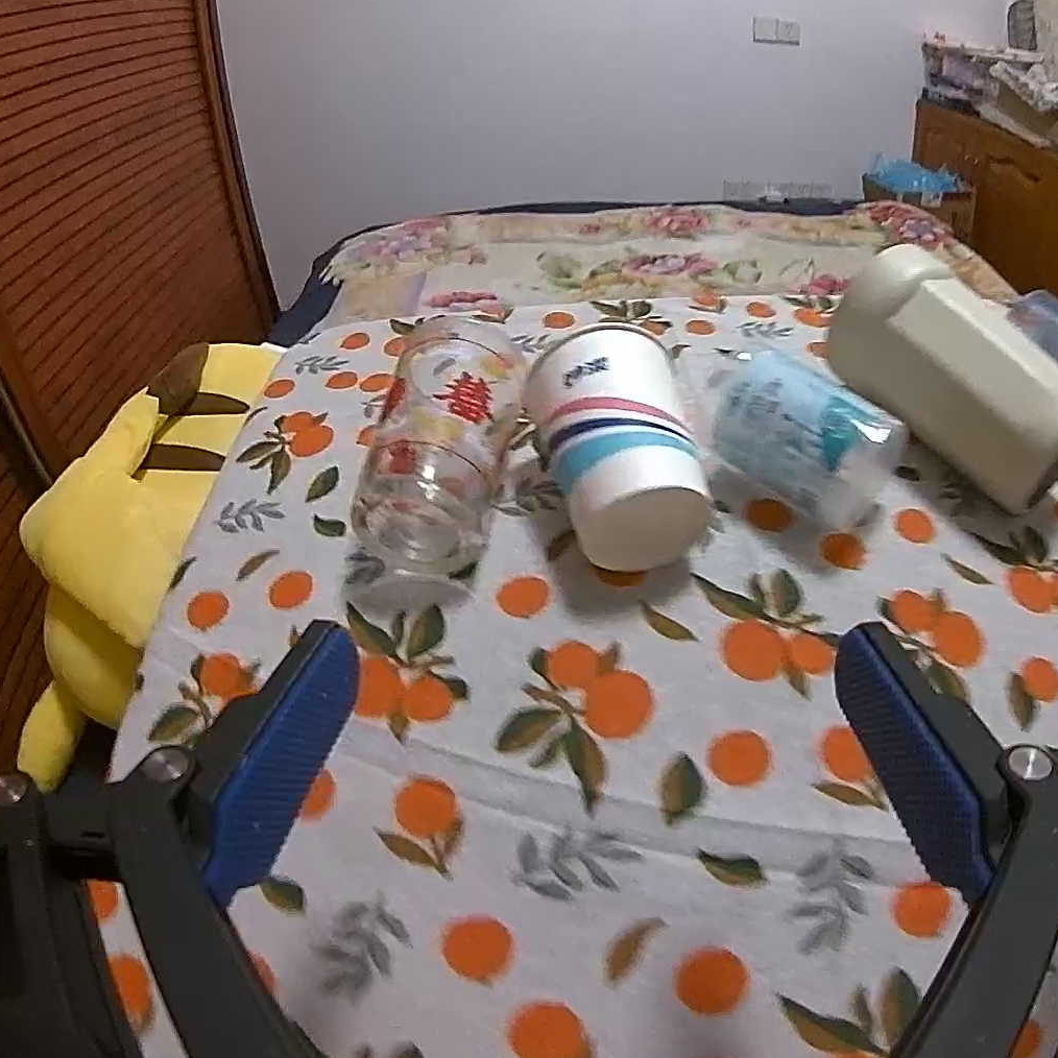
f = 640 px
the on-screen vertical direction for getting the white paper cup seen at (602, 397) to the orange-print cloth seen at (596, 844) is down
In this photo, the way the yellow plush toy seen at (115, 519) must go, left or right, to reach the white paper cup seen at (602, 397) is right.
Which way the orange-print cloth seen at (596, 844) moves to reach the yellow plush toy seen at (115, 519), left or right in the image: left.
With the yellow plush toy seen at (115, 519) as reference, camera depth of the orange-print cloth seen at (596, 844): closer.
